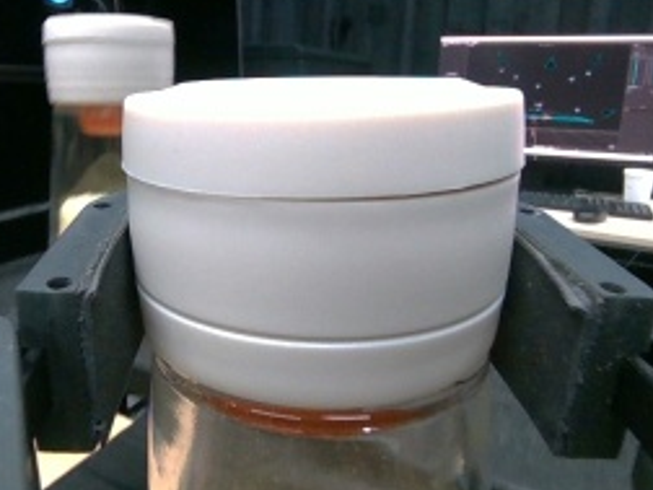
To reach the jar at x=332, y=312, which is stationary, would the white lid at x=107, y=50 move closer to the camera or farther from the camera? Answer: Closer
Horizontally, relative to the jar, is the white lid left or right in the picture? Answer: Left
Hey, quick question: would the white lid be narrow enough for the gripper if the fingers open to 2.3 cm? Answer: No
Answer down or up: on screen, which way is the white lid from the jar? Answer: Up
